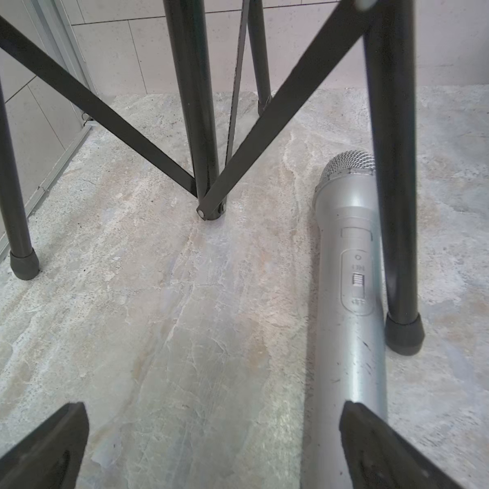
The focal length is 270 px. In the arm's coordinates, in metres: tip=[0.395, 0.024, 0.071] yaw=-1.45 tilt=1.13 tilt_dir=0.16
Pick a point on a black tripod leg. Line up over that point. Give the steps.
Black tripod leg: pixel (390, 34)
Going straight down, the gripper lands at: (228, 434)
Offset right in the image ~ 0.058 m
Offset up in the image ~ 0.075 m
Image right, in the arm's axes = (cos(yaw), sin(yaw)) = (cos(-1.45), sin(-1.45)) = (0.121, -0.993)
Image up, in the arm's axes = (-sin(yaw), cos(yaw)) = (0.993, 0.121)
Move = offset right * image right + offset up * image up = 0.058 * (0.121, -0.993) + 0.075 * (0.993, 0.121) = (0.081, -0.049) m
Goal = tip + move = (0.395, 0.024) + (0.081, -0.049) = (0.476, -0.025) m
Distance to move = sqrt(0.081**2 + (-0.049)**2) = 0.095 m
Lined up before the move (within 0.02 m)? 0.095 >= 0.02, so no
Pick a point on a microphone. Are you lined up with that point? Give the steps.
Microphone: pixel (349, 333)
Going straight down, the gripper lands at: (228, 434)
Offset right in the image ~ 0.064 m
Offset up in the image ~ 0.035 m
Image right, in the arm's axes = (cos(yaw), sin(yaw)) = (cos(-1.45), sin(-1.45)) = (0.121, -0.993)
Image up, in the arm's axes = (-sin(yaw), cos(yaw)) = (0.993, 0.121)
Move = offset right * image right + offset up * image up = 0.064 * (0.121, -0.993) + 0.035 * (0.993, 0.121) = (0.042, -0.059) m
Goal = tip + move = (0.395, 0.024) + (0.042, -0.059) = (0.437, -0.035) m
Distance to move = sqrt(0.042**2 + (-0.059)**2) = 0.072 m
Lined up (within 0.02 m)? 0.072 >= 0.02, so no
